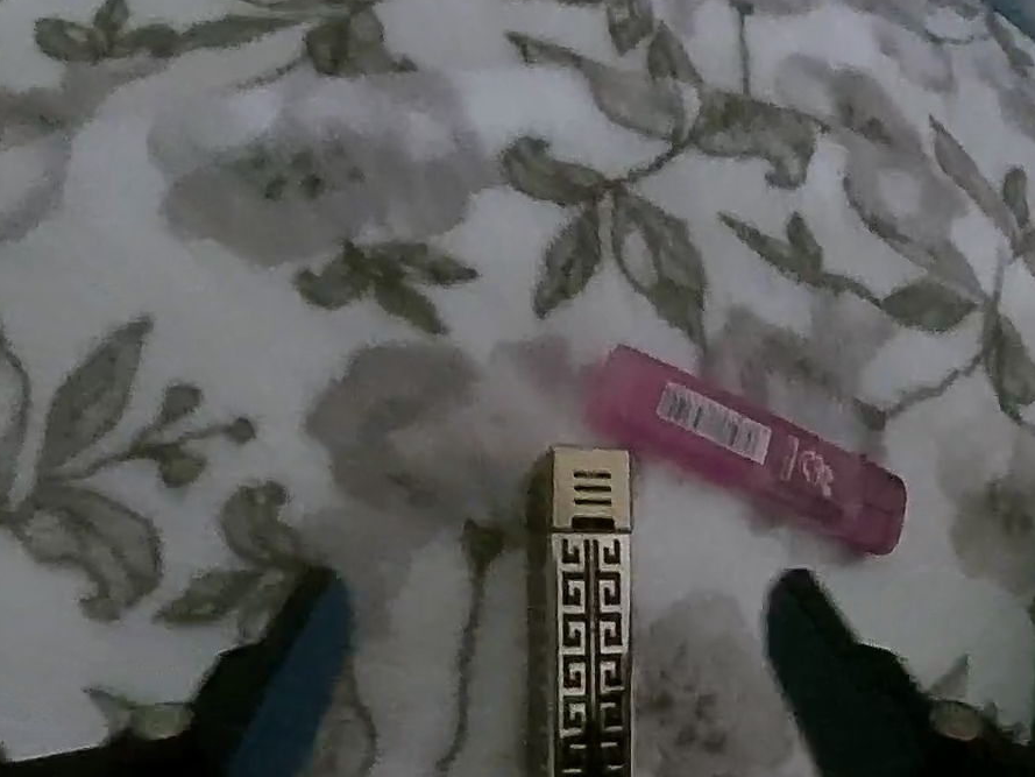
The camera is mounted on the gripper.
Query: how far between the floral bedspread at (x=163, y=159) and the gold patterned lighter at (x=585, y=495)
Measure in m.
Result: 0.121 metres
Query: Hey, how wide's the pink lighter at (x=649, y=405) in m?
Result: 0.019 metres
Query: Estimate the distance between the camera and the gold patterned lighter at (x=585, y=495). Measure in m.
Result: 0.128 metres
